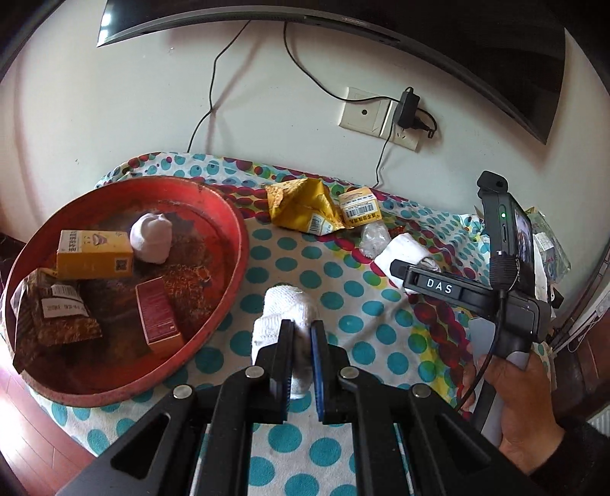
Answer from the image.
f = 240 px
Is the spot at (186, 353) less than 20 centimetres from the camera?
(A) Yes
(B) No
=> (A)
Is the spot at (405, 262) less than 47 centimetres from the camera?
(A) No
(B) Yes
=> (B)
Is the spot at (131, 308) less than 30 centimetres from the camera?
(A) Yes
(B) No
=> (A)
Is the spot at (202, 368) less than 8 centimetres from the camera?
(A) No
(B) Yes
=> (A)
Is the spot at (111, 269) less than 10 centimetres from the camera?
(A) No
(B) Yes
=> (A)
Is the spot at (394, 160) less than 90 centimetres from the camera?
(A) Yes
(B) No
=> (A)
